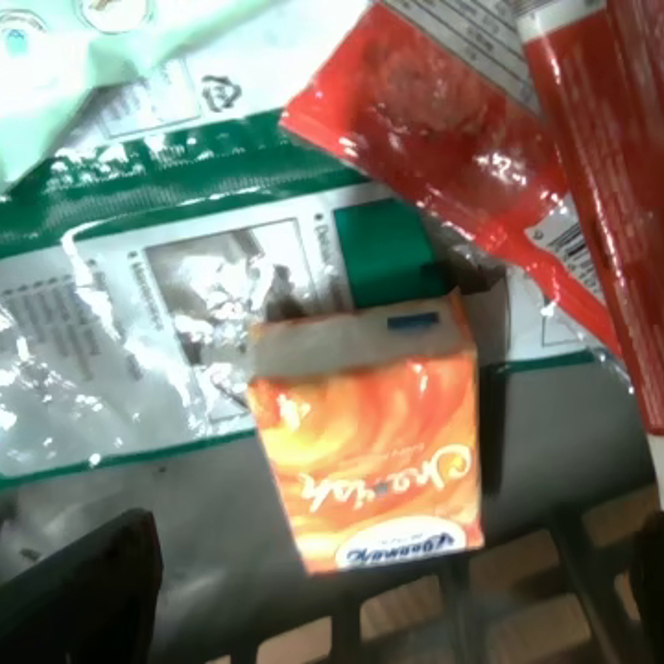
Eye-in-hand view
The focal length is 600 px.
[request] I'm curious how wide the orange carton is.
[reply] Roughly 4.7 centimetres.
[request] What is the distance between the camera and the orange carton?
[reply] Roughly 12.8 centimetres.
